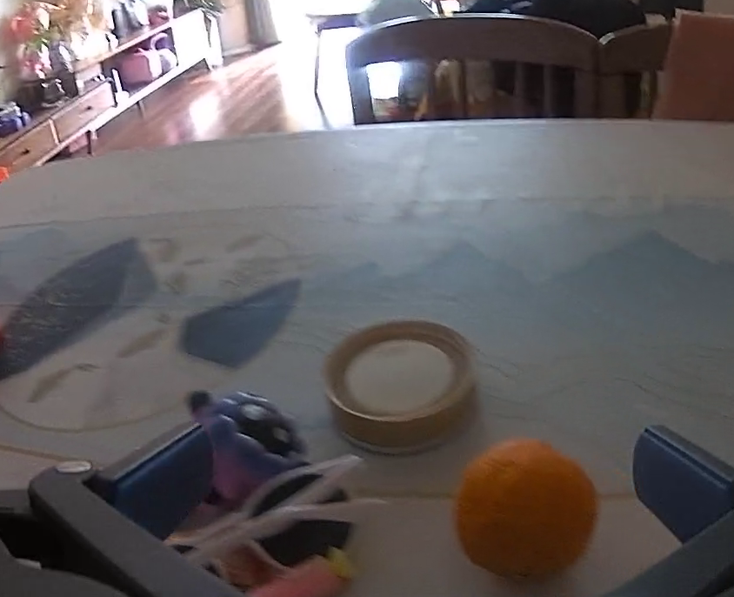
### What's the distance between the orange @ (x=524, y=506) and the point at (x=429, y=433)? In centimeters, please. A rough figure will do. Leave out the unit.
9

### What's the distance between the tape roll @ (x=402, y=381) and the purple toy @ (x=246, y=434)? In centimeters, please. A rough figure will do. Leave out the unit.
9

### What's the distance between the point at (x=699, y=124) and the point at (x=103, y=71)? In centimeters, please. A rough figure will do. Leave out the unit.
353

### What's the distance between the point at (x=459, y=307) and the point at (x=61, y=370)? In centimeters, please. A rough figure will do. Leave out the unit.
26

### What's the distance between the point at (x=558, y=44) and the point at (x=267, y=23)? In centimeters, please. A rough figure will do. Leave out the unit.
417

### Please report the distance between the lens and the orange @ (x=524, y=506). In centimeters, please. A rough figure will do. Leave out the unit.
21

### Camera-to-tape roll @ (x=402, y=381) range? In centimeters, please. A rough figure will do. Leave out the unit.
31

